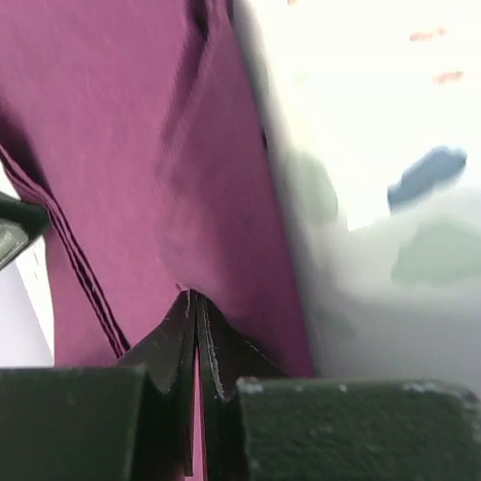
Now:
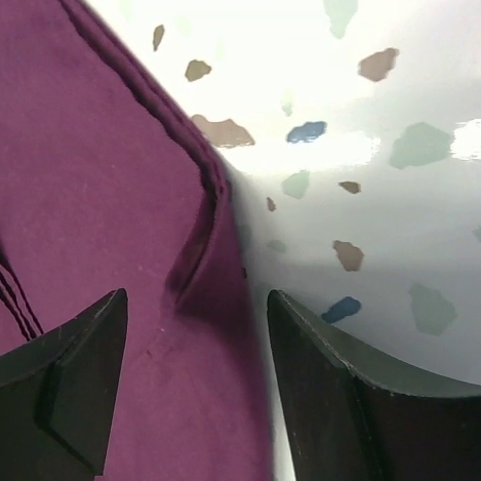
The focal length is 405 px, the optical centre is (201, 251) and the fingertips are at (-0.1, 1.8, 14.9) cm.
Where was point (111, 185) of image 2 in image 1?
[109, 67]
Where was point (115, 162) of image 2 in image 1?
[107, 32]
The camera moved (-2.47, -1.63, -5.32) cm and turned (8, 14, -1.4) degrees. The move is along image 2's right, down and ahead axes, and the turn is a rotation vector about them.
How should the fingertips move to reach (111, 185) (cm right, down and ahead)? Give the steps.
Match in image 1: (109, 67)
Lens distortion: small
Without the rotation = (109, 67) rotated by (-8, -14, 1.4) degrees = (9, 116)
Parallax in x = 9 - 111 = -102 px
Pixels from centre = 9 - 201 = -192 px
Depth = (focal length · move right - pixels from centre · move ahead) / parallax = (405 · (-2.47) - (-192) · (-5.32)) / (-102) = (-1000.35 - 1021.44) / (-102) = -2021.79 / (-102) = 19.8 cm
Right of the camera = (x - centre x) · depth / focal length = (111 - 201) · 19.8 / 405 = -4.4 cm
Down from the camera = (y - centre y) · depth / focal length = (185 - 251) · 19.8 / 405 = -3.2 cm
Offset = (right, down, depth) - fingertips = (-4.4, -3.2, 19.8) - (-0.1, 1.8, 14.9) = (-4.3, -5.0, 4.9) cm
Would the fingertips close on that exact spot? no
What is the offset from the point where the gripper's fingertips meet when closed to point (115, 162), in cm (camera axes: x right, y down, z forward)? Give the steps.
Match in image 1: (107, 32)
Lens distortion: small
Without the rotation = (107, 32) rotated by (-8, -14, 1.4) degrees = (9, 82)
Parallax in x = 9 - 115 = -106 px
Pixels from centre = 9 - 201 = -192 px
Depth = (focal length · move right - pixels from centre · move ahead) / parallax = (405 · (-2.47) - (-192) · (-5.32)) / (-106) = (-1000.35 - 1021.44) / (-106) = -2021.79 / (-106) = 19.1 cm
Right of the camera = (x - centre x) · depth / focal length = (115 - 201) · 19.1 / 405 = -4.1 cm
Down from the camera = (y - centre y) · depth / focal length = (162 - 251) · 19.1 / 405 = -4.2 cm
Offset = (right, down, depth) - fingertips = (-4.1, -4.2, 19.1) - (-0.1, 1.8, 14.9) = (-4.0, -6.0, 4.2) cm
Would the fingertips close on that exact spot? no
